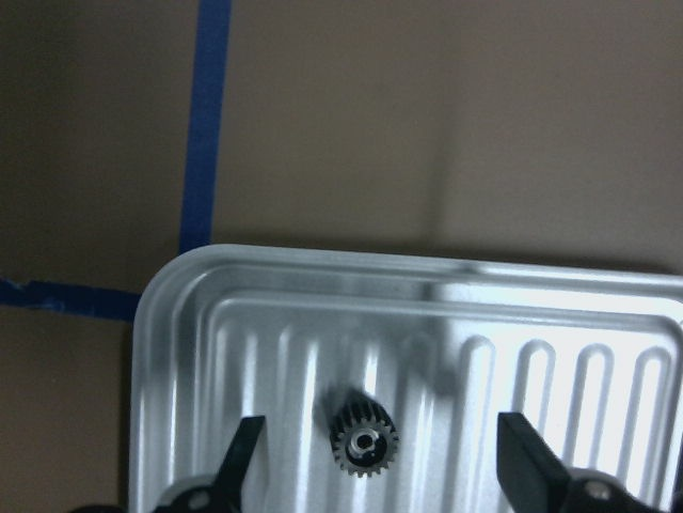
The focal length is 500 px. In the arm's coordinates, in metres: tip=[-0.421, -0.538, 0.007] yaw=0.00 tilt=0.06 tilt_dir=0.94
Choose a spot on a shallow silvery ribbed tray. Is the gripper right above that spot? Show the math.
Shallow silvery ribbed tray: at (248, 330)
Going straight down, the gripper lands at: (380, 435)
Offset right in the image: about -0.042 m
Offset up in the image: about 0.035 m
Image right, in the arm's axes = (cos(yaw), sin(yaw)) = (cos(0.00), sin(0.00)) = (1.000, 0.000)
Image up, in the arm's axes = (-sin(yaw), cos(yaw)) = (0.000, 1.000)
Move = offset right * image right + offset up * image up = -0.042 * (1.000, 0.000) + 0.035 * (0.000, 1.000) = (-0.042, 0.035) m
New position = tip + move = (-0.421, -0.538) + (-0.042, 0.035) = (-0.463, -0.503) m
Distance to move = sqrt((-0.042)^2 + 0.035^2) = 0.055 m
Lined up (within 0.02 m)? 0.055 >= 0.02, so no
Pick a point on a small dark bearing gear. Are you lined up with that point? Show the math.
Small dark bearing gear: at (364, 437)
Going straight down, the gripper lands at: (380, 435)
Offset right in the image: about -0.006 m
Offset up in the image: about 0.001 m
Image right, in the arm's axes = (cos(yaw), sin(yaw)) = (cos(0.00), sin(0.00)) = (1.000, 0.000)
Image up, in the arm's axes = (-sin(yaw), cos(yaw)) = (0.000, 1.000)
Move = offset right * image right + offset up * image up = -0.006 * (1.000, 0.000) + 0.001 * (0.000, 1.000) = (-0.006, 0.001) m
New position = tip + move = (-0.421, -0.538) + (-0.006, 0.001) = (-0.427, -0.537) m
Distance to move = sqrt((-0.006)^2 + 0.001^2) = 0.006 m
Lined up (within 0.02 m)? 0.006 < 0.02, so yes
